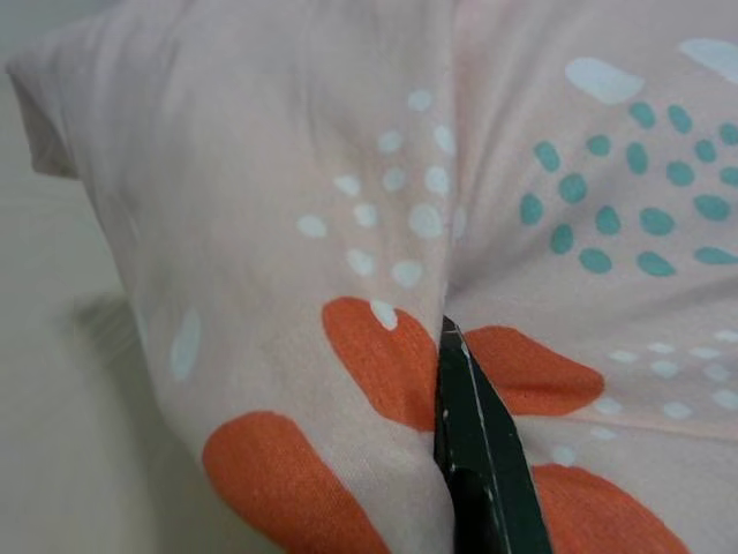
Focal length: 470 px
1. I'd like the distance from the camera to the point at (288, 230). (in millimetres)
93 millimetres.
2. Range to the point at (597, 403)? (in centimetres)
9.8 centimetres.
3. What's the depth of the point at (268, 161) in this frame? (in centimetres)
10.4 centimetres.
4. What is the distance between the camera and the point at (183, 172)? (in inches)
4.3 inches.
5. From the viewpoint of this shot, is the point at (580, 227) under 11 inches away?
Yes.
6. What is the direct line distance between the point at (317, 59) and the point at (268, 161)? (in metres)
0.033 metres.
